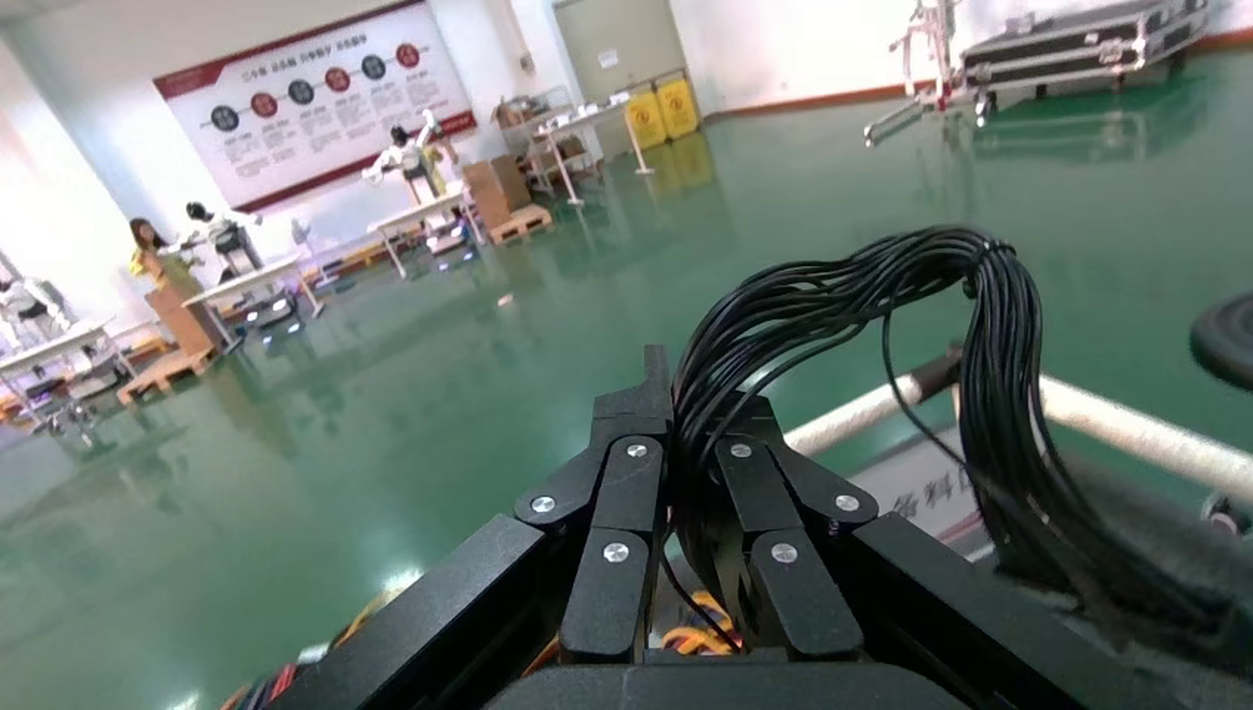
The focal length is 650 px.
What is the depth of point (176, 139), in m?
8.477
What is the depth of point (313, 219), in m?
9.129
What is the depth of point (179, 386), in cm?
663.3
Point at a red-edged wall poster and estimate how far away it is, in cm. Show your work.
Position in the image: (318, 95)
Endpoints: (194, 145), (454, 66)
Size in pixels = √((454 − 194)² + (145 − 66)²) = 272 px
Actual size ≈ 381.6 cm
Distance from the camera = focal length × actual size ÷ size in pixels = 650 × 381.6 ÷ 272 = 911.9 cm
